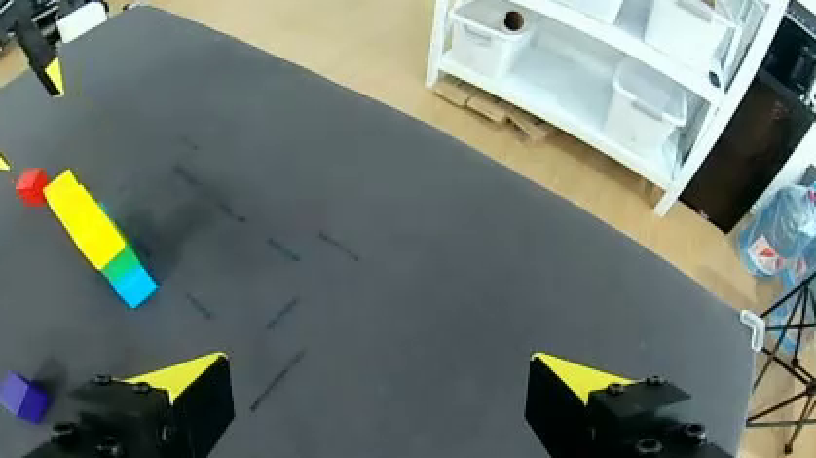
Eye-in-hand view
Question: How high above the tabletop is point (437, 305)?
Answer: 0mm.

